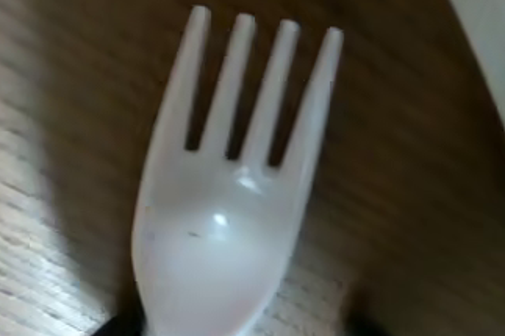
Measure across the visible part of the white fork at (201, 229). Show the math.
Physical size ≈ 2.6 cm
Opposite edges: (134, 214), (292, 251)
Apparent size = √((292 − 134)² + (251 − 214)²) = 162 px
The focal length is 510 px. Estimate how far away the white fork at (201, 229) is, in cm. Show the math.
Depth = focal length × physical size ÷ apparent size = 510 × 2.6 ÷ 162 = 8.2 cm
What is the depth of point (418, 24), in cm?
6.9
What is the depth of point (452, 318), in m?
0.09
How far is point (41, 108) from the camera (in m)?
0.08
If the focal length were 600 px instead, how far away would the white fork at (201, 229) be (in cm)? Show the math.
Depth = focal length × physical size ÷ apparent size = 600 × 2.6 ÷ 162 = 9.6 cm
